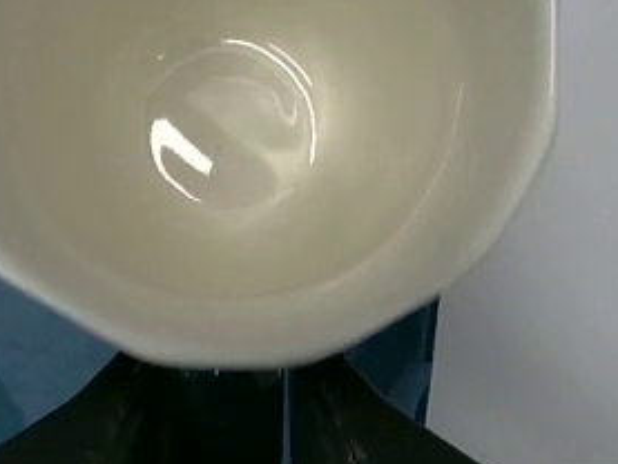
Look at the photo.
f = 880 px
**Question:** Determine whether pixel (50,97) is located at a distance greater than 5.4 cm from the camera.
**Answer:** Yep.

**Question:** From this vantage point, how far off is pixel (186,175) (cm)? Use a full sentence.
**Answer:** The camera is separated from pixel (186,175) by 13.2 cm.

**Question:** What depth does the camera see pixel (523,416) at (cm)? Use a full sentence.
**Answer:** The estimated depth of pixel (523,416) from the camera is 22.2 cm.

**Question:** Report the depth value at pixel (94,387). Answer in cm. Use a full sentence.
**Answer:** The z-distance from the camera to pixel (94,387) is 11.0 cm.

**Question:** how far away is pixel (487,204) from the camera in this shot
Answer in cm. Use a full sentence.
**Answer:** In camera coordinates, pixel (487,204) has a depth of 11.2 cm.

